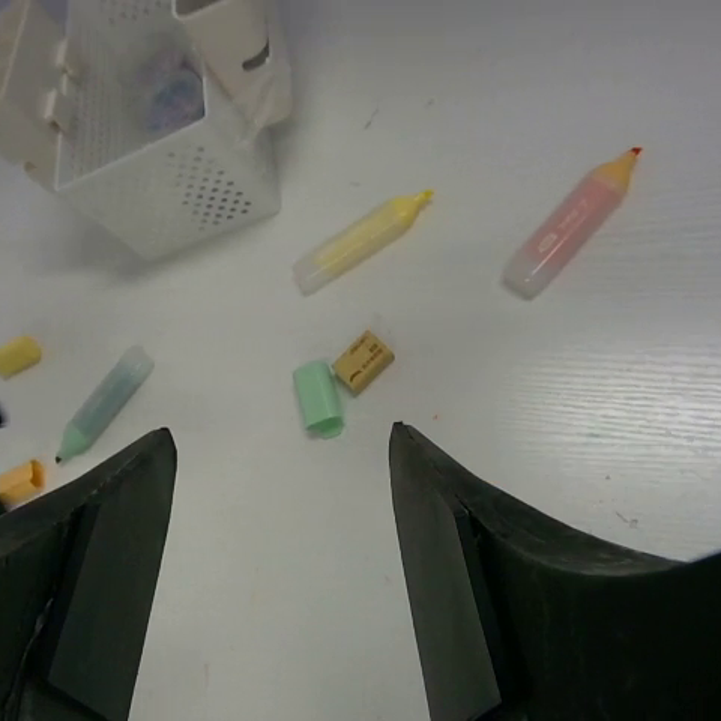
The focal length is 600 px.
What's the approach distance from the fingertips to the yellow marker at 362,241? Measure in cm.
22.7 cm ahead.

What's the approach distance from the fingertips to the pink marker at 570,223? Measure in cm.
19.1 cm ahead.

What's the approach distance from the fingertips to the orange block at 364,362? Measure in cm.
14.6 cm ahead.

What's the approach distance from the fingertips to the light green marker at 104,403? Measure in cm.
17.2 cm ahead.

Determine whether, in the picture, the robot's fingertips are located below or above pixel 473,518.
In the picture, the robot's fingertips are above pixel 473,518.

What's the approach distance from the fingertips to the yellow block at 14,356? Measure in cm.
23.1 cm ahead.

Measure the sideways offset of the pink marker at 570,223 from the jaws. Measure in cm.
15.6 cm right.

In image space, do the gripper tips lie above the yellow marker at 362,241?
No.

